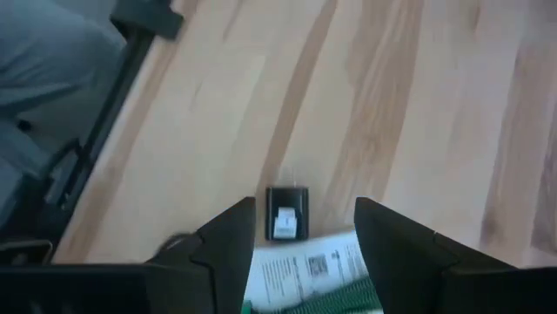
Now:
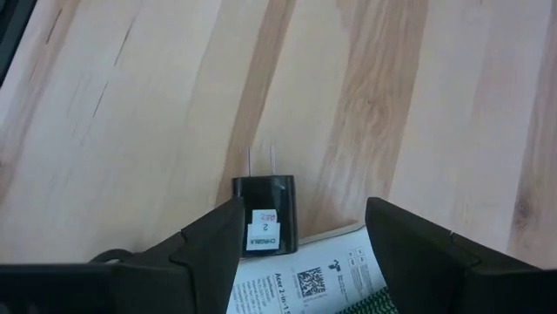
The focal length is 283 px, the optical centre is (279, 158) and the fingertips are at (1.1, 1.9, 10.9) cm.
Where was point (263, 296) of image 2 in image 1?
[283, 272]
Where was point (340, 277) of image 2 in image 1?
[339, 263]
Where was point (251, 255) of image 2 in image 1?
[276, 242]
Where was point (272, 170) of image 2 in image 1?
[293, 184]
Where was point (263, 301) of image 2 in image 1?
[283, 276]
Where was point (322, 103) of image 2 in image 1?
[332, 138]
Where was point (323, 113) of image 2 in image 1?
[332, 145]
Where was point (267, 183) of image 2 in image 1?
[289, 192]
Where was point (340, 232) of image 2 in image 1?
[341, 231]
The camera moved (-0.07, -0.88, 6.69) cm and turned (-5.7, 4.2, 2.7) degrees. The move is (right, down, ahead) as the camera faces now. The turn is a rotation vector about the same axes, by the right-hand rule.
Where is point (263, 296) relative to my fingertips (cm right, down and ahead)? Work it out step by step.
In image 1: (283, 272)
Lens distortion: small
With the camera's turn undone = (283, 272) rotated by (5.7, -4.2, -2.7) degrees = (267, 241)
Parallax in y = 241 - 296 = -55 px
Pixels from centre = 241 - 158 = 83 px
Depth = (focal length · move down - pixels from centre · move ahead) / parallax = (283 · (-0.88) - 83 · 6.69) / (-55) = (-249.04 - 555.27) / (-55) = -804.31 / (-55) = 14.6 cm
Right of the camera = (x - centre x) · depth / focal length = (263 - 279) · 14.6 / 283 = -0.8 cm
Down from the camera = (y - centre y) · depth / focal length = (296 - 158) · 14.6 / 283 = 7.1 cm
From the fingertips = (right, down, depth) - fingertips = (-0.8, 7.1, 14.6) - (1.1, 1.9, 10.9) = (-1.9, 5.2, 3.7) cm
Would the fingertips close on that exact spot? no
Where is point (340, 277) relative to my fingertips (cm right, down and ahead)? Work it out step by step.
In image 1: (339, 263)
Lens distortion: small
With the camera's turn undone = (339, 263) rotated by (5.7, -4.2, -2.7) degrees = (320, 229)
Parallax in y = 229 - 277 = -48 px
Pixels from centre = 229 - 158 = 71 px
Depth = (focal length · move down - pixels from centre · move ahead) / parallax = (283 · (-0.88) - 71 · 6.69) / (-48) = (-249.04 - 474.99) / (-48) = -724.03 / (-48) = 15.1 cm
Right of the camera = (x - centre x) · depth / focal length = (340 - 279) · 15.1 / 283 = 3.3 cm
Down from the camera = (y - centre y) · depth / focal length = (277 - 158) · 15.1 / 283 = 6.3 cm
From the fingertips = (right, down, depth) - fingertips = (3.3, 6.3, 15.1) - (1.1, 1.9, 10.9) = (2.2, 4.4, 4.2) cm
Would the fingertips close on that exact spot? no
